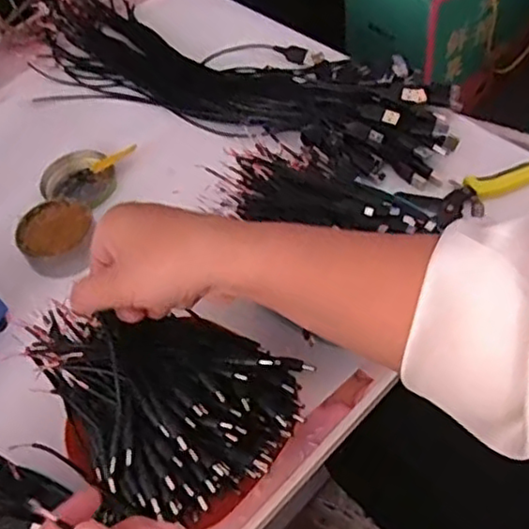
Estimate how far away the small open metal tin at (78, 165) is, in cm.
60.9
